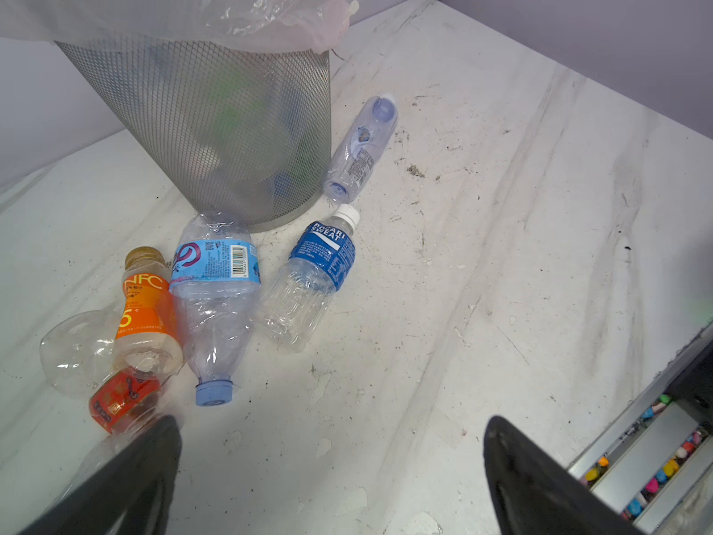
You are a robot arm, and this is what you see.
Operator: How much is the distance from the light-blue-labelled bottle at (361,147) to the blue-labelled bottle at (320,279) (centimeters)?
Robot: ~18.8 centimeters
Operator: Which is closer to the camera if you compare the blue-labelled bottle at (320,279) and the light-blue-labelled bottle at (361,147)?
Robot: the blue-labelled bottle
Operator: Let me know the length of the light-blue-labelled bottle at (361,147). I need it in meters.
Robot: ~0.171 meters
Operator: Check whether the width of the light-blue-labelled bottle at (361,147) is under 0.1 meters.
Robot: yes
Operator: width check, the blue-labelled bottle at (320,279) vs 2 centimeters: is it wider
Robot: yes
